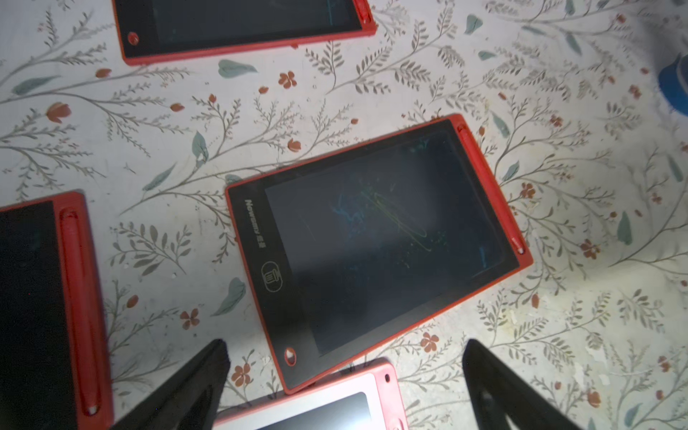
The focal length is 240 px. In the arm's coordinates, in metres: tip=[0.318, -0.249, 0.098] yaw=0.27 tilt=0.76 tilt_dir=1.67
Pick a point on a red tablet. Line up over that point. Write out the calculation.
Red tablet: pixel (376, 232)
Spot straight below the gripper: (326, 322)
Offset right in the picture ≈ 0.039 m
Offset up in the picture ≈ 0.062 m
Picture right, in the arm's axes = (cos(yaw), sin(yaw)) = (cos(0.27), sin(0.27)) = (0.964, 0.267)
Picture up, in the arm's axes = (-sin(yaw), cos(yaw)) = (-0.267, 0.964)
Move = offset right × picture right + offset up × picture up = 0.039 × (0.964, 0.267) + 0.062 × (-0.267, 0.964) = (0.021, 0.070) m
Target = tip + move = (0.318, -0.249) + (0.021, 0.070) = (0.339, -0.179) m
Distance to move = √(0.021² + 0.070²) = 0.073 m
Lined up before the move (within 0.02 m)? 0.073 ≥ 0.02, so no
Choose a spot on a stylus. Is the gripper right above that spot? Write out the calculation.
Stylus: pixel (77, 287)
Spot straight below the gripper: (326, 322)
Offset right in the picture ≈ -0.160 m
Offset up in the picture ≈ 0.022 m
Picture right, in the arm's axes = (cos(yaw), sin(yaw)) = (cos(0.27), sin(0.27)) = (0.964, 0.267)
Picture up, in the arm's axes = (-sin(yaw), cos(yaw)) = (-0.267, 0.964)
Move = offset right × picture right + offset up × picture up = -0.160 × (0.964, 0.267) + 0.022 × (-0.267, 0.964) = (-0.160, -0.022) m
Target = tip + move = (0.318, -0.249) + (-0.160, -0.022) = (0.158, -0.271) m
Distance to move = √((-0.160)² + (-0.022)²) = 0.162 m
Lined up (within 0.02 m)? 0.162 ≥ 0.02, so no
